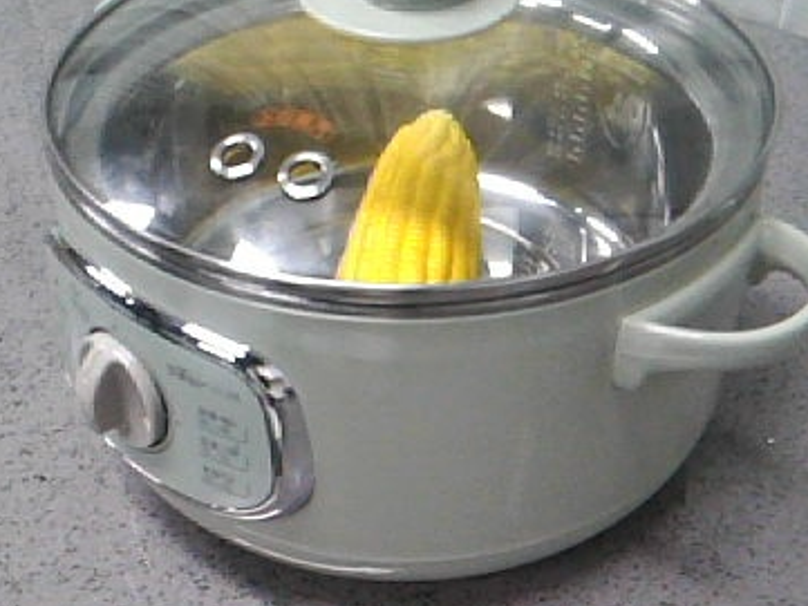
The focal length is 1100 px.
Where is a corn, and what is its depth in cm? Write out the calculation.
Pixel: (417, 220)
Edges: (363, 196), (477, 196)
Span in the image = 477 - 363 = 114 px
Physical span ~ 4.2 cm
Distance from the camera = focal length * physical span / span in the image = 1100 * 4.2 / 114 = 40.5 cm
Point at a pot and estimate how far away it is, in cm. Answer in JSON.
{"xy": [352, 428], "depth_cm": 31.5}
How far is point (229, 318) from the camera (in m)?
0.303
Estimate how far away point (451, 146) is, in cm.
42.6
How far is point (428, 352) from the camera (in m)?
0.296
